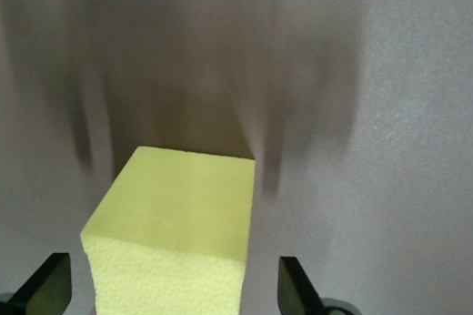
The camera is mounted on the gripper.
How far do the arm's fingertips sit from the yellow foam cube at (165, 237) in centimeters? About 5.0 centimeters from the yellow foam cube at (165, 237).
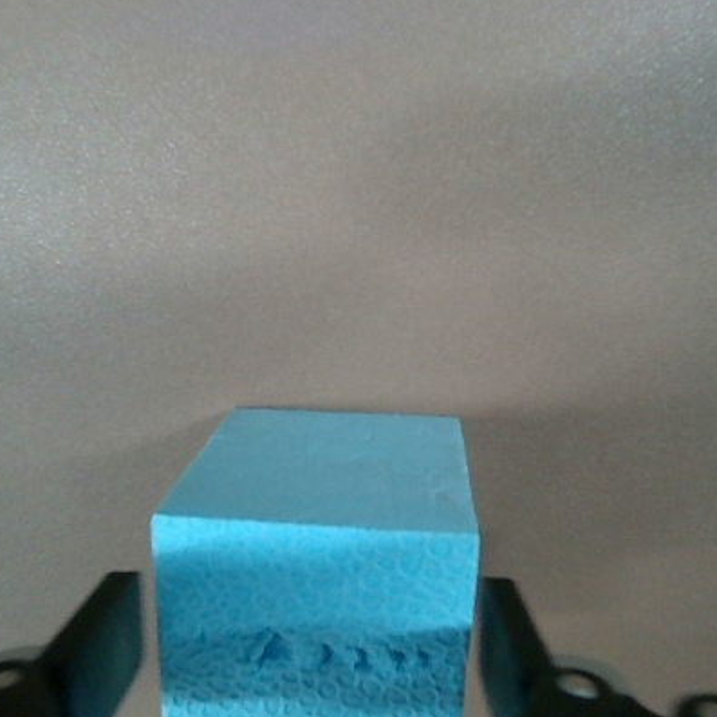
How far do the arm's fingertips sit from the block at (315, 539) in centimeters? About 5.0 centimeters from the block at (315, 539).
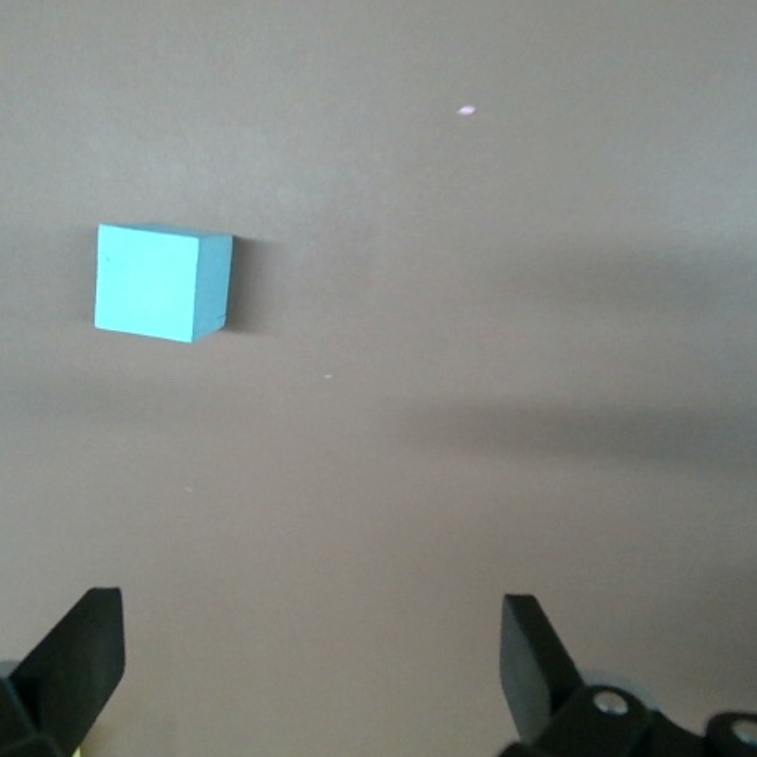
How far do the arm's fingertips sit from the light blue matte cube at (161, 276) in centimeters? About 24.7 centimeters from the light blue matte cube at (161, 276).
